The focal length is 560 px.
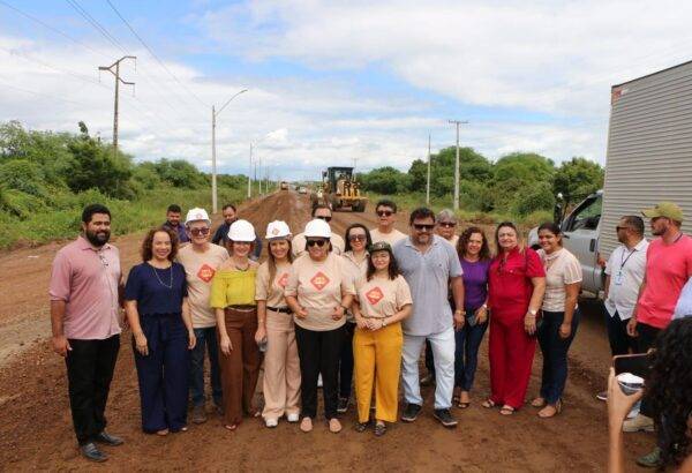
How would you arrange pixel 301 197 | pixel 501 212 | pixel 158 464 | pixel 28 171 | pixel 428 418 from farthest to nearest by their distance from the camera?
pixel 301 197 → pixel 501 212 → pixel 28 171 → pixel 428 418 → pixel 158 464

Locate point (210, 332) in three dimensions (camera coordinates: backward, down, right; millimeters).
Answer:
(-4863, 830, -1168)

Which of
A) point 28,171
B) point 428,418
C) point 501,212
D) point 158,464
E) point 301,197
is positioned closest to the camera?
point 158,464

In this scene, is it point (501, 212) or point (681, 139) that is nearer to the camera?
point (681, 139)

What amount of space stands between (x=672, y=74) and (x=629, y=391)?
483cm

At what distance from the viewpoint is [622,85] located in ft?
22.1

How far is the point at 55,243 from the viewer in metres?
16.8

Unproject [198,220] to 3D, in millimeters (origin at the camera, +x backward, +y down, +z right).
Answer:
(-4859, -134, -1266)

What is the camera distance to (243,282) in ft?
15.3

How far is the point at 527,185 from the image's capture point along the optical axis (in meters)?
36.8

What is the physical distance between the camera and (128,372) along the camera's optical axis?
5973mm

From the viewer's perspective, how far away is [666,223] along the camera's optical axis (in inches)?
175

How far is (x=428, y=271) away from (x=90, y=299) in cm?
260

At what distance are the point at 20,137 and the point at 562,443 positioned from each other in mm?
32295

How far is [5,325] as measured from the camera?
8016 millimetres

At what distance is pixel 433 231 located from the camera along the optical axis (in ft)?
15.4

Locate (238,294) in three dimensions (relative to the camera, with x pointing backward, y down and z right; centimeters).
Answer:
(-461, 48, -88)

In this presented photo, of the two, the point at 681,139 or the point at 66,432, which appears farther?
the point at 681,139

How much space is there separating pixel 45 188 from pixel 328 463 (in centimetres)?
2328

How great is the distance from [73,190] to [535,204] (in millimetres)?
23416

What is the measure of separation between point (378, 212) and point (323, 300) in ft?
3.58

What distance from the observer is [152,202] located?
109ft

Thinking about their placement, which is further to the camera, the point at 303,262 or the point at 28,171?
the point at 28,171
